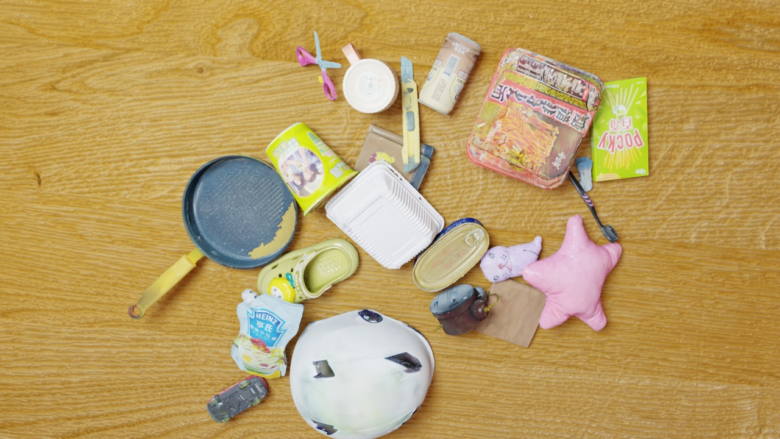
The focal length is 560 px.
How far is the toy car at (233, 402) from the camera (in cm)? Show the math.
Opposite edges: (209, 414), (266, 382)
True size ≈ 12.1 cm
Size in pixels = √((266 - 209)² + (414 - 382)²) = 65 px
Depth = focal length × true size / size in pixels = 560 × 12.1 / 65 = 104.2 cm
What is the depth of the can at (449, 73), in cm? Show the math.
Opposite edges: (467, 37), (432, 109)
True size ≈ 12.4 cm
Size in pixels = √((467 - 432)² + (109 - 37)²) = 80 px
Depth = focal length × true size / size in pixels = 560 × 12.4 / 80 = 86.8 cm
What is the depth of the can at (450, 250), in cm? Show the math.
Opposite edges: (417, 285), (483, 225)
True size ≈ 15.1 cm
Size in pixels = √((483 - 417)² + (285 - 225)²) = 89 px
Depth = focal length × true size / size in pixels = 560 × 15.1 / 89 = 95.0 cm
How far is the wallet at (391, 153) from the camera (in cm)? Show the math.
Opposite edges: (362, 146), (427, 171)
True size ≈ 11.5 cm
Size in pixels = √((427 - 362)² + (171 - 146)²) = 70 px
Depth = focal length × true size / size in pixels = 560 × 11.5 / 70 = 92.0 cm
